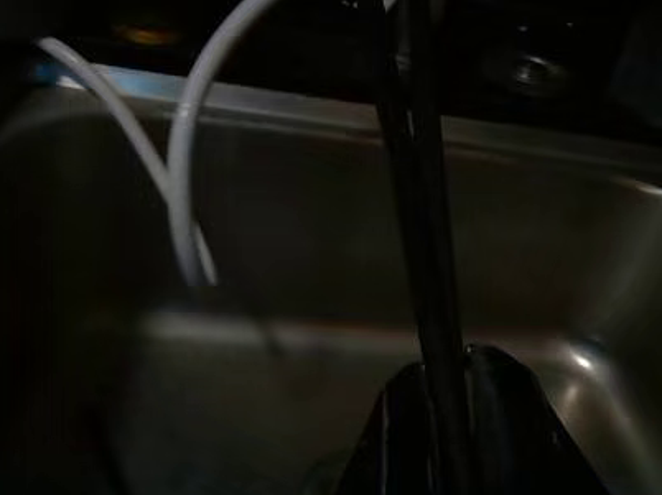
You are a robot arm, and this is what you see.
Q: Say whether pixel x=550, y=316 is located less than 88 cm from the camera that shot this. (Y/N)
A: Y
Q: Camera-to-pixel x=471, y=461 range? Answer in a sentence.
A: I'd estimate 7.9 cm.
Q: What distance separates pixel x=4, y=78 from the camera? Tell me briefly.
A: 40.1 cm, roughly.
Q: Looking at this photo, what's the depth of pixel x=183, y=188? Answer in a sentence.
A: It's roughly 32.9 cm from the lens.
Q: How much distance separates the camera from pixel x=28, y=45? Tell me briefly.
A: Estimated at 42.5 cm.
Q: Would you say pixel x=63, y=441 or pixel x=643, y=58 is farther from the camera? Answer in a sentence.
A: My answer is pixel x=643, y=58.
